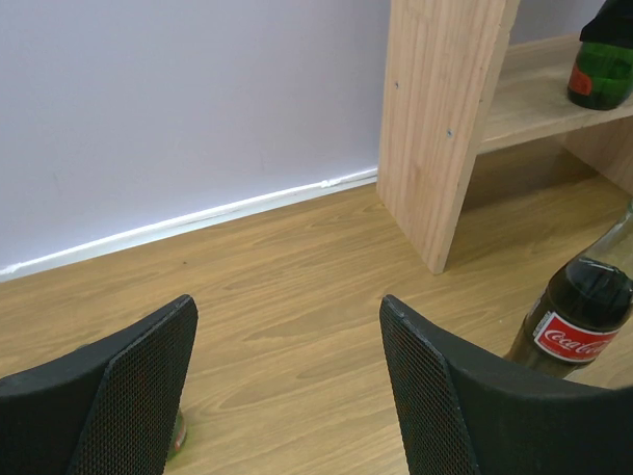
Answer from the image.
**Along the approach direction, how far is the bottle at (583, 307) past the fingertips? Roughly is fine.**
~3 in.

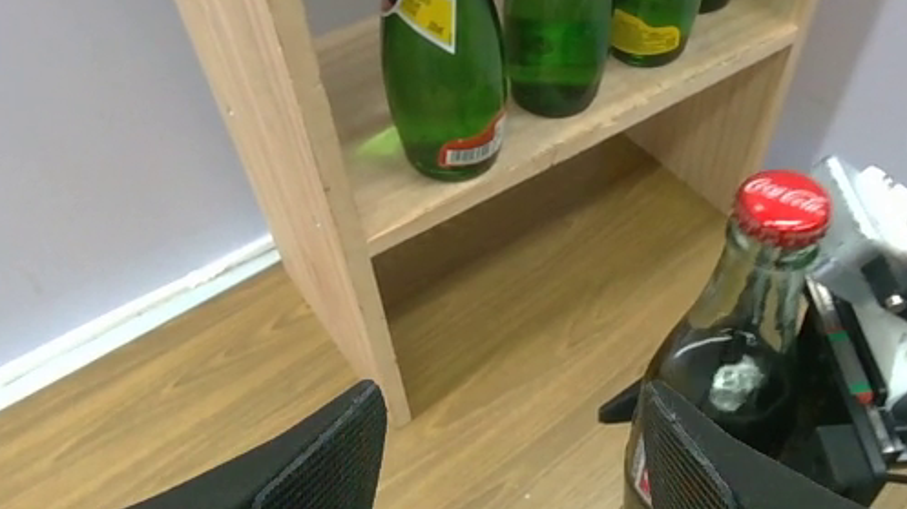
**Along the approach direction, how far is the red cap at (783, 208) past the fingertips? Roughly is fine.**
~3 in.

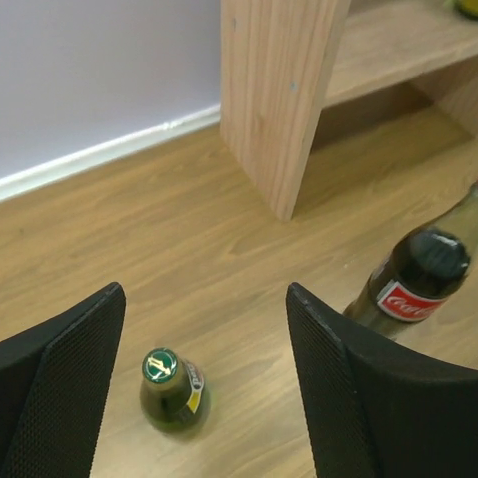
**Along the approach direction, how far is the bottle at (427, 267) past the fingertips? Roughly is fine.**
~4 in.

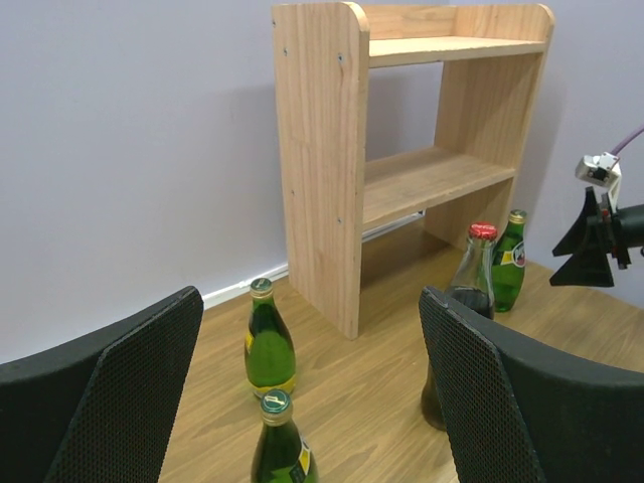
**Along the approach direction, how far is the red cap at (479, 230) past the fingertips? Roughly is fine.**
~7 in.

